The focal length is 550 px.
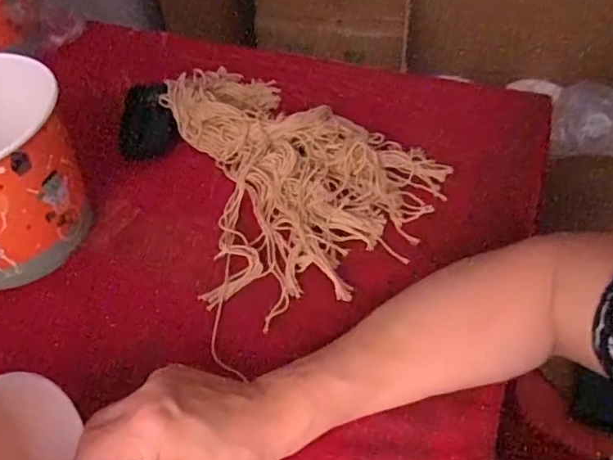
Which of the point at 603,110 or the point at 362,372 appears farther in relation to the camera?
the point at 603,110

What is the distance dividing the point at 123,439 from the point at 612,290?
11.12 inches

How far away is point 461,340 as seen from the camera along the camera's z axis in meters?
0.348

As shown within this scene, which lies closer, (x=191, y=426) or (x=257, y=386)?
(x=191, y=426)

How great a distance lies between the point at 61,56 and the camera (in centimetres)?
73.1

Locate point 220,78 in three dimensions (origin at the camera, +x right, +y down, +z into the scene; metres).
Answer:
(-0.099, -0.174, 0.623)

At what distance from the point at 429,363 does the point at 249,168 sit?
25.0 cm

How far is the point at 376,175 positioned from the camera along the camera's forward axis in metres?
0.507

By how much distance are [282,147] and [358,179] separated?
7.8 cm

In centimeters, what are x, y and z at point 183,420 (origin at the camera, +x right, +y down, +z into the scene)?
(-6.9, 10.6, 30.5)

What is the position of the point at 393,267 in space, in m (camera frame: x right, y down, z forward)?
(0.072, 0.031, 0.459)

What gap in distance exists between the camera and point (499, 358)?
350 millimetres

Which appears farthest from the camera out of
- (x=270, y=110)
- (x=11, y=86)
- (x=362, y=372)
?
(x=270, y=110)

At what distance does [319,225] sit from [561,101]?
1.346 feet

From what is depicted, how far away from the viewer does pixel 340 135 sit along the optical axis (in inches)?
21.52

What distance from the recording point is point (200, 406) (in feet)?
1.035

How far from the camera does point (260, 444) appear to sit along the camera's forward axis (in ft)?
1.043

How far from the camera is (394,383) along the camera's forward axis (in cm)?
34.2

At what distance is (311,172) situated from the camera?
1.679 ft

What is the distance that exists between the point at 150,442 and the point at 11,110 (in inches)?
12.08

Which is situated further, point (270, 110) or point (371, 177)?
point (270, 110)

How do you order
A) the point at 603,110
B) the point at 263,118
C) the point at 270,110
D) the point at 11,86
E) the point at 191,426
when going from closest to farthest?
the point at 191,426 → the point at 11,86 → the point at 263,118 → the point at 270,110 → the point at 603,110

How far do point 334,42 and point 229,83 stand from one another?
184 millimetres
